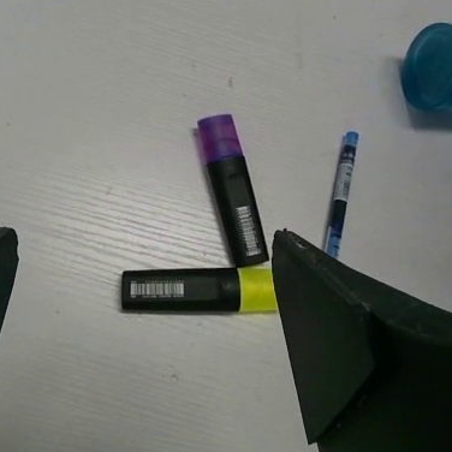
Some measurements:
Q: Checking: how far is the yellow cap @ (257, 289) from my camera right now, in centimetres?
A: approx. 29 cm
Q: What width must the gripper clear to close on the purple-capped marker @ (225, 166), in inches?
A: approx. 1 in
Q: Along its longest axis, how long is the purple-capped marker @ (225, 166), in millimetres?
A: approx. 103 mm
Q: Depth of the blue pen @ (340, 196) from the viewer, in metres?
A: approx. 0.33 m
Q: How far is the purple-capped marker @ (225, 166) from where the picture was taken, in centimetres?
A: approx. 32 cm
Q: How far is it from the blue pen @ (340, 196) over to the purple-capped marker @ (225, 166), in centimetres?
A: approx. 9 cm
